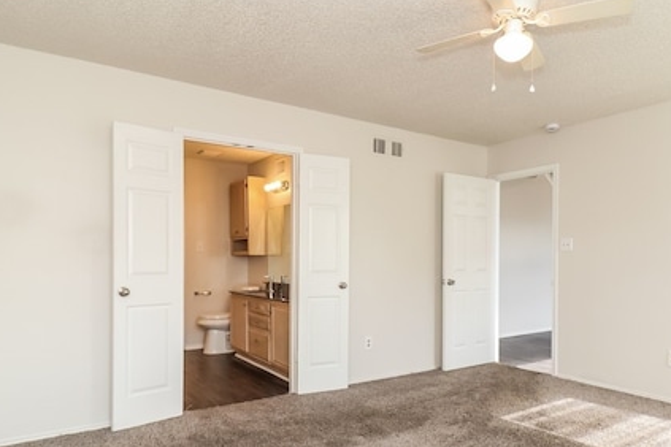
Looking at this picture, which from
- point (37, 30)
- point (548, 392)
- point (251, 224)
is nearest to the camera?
point (37, 30)

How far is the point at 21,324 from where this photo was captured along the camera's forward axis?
10.6 feet

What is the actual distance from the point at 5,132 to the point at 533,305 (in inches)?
265

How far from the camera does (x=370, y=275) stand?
466 cm

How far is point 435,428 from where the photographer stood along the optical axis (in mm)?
3147

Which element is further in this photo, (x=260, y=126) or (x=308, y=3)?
(x=260, y=126)

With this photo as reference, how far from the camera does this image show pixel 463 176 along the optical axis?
16.7 feet

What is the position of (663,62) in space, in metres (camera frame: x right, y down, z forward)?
(2.18, -1.06, 3.11)

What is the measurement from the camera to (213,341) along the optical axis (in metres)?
6.01

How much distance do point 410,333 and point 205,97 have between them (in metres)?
2.87

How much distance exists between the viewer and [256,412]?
11.9ft

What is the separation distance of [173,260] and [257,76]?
4.83 ft

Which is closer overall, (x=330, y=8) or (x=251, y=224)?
(x=330, y=8)

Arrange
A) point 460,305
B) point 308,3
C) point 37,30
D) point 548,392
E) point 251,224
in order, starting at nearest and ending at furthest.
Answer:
point 308,3 < point 37,30 < point 548,392 < point 460,305 < point 251,224

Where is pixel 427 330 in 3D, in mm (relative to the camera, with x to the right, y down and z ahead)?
(981, 1135, 4964)

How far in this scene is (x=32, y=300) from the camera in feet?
10.8

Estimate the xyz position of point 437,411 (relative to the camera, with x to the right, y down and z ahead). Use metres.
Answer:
(0.78, 1.44, 3.53)

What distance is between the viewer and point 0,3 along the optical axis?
2854mm

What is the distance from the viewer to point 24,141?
3343 mm

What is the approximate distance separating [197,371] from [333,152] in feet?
8.69

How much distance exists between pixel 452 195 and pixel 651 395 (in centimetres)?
258

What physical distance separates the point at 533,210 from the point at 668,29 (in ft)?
16.2
